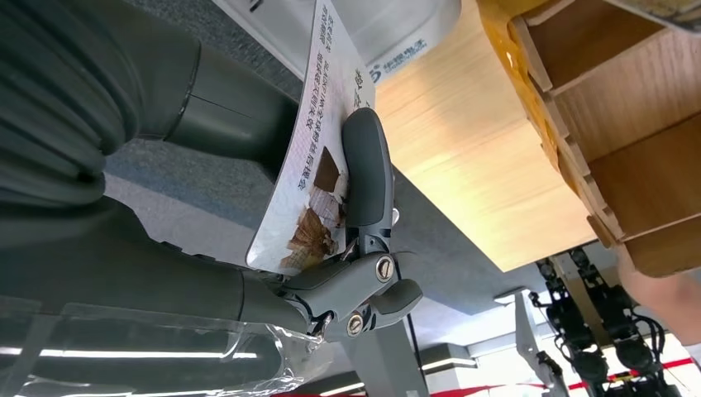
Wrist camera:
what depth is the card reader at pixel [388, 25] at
The depth at the card reader at pixel [388, 25] is 17 centimeters.
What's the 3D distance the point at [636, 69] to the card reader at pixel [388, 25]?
Between the point at [636, 69] and the card reader at pixel [388, 25], the distance is 13 centimeters.
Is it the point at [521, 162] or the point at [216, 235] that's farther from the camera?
For the point at [521, 162] versus the point at [216, 235], the deeper object is the point at [216, 235].
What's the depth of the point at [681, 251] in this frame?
In camera coordinates, the point at [681, 251] has a depth of 19 centimeters.
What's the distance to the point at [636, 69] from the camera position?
The estimated depth of the point at [636, 69] from the camera is 18 centimeters.
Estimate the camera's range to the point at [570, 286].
The distance from the camera to the point at [570, 286] is 183 centimeters.
